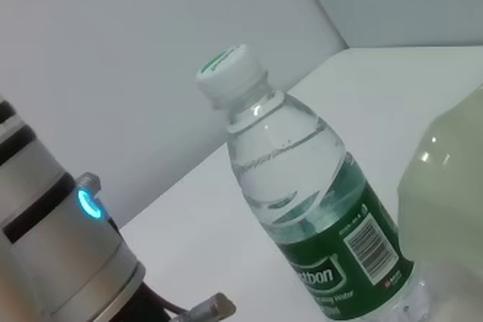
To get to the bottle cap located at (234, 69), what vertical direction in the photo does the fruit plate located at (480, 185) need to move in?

up

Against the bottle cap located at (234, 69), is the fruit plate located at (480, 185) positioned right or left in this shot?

right

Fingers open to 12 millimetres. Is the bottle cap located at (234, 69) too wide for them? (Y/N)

Y

